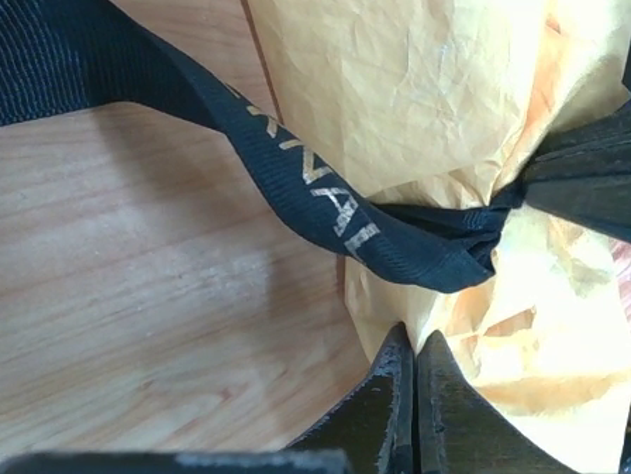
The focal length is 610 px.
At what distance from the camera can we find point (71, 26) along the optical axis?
0.12m

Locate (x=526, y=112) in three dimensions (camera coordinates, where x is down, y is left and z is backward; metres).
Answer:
(-0.024, -0.041, -0.113)

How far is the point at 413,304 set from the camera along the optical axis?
0.12m

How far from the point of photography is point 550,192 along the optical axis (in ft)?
0.39

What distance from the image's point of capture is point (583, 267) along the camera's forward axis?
0.14 meters

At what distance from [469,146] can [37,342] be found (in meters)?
0.09

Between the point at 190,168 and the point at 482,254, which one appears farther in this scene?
the point at 190,168

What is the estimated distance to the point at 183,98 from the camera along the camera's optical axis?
0.13m

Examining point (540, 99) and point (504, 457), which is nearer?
point (504, 457)

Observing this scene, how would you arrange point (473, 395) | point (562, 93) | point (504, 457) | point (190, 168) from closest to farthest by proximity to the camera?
point (504, 457)
point (473, 395)
point (562, 93)
point (190, 168)

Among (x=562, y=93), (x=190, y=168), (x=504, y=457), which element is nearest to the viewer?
(x=504, y=457)

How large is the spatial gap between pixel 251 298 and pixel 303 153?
0.05 meters

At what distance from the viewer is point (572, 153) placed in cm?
11.7

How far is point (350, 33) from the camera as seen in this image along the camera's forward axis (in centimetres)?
11.6

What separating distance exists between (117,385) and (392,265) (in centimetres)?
6.4

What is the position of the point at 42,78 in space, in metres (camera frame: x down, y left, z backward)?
(-0.029, 0.049, -0.123)

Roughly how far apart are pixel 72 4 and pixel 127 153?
29 mm

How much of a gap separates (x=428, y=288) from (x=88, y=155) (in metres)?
0.07

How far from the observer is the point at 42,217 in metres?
0.13

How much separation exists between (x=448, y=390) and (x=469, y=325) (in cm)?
3.9

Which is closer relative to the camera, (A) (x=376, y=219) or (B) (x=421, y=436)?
(B) (x=421, y=436)

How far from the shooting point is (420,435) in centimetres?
8.4

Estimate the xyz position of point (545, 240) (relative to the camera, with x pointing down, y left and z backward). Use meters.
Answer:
(0.001, -0.055, -0.139)
